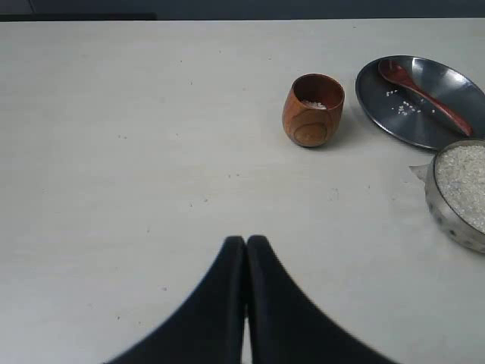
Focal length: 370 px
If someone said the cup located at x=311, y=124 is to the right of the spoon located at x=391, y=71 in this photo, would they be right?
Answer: No
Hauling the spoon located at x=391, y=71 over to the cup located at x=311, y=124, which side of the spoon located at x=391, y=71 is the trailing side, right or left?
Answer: Right
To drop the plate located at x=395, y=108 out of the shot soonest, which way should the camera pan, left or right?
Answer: Left
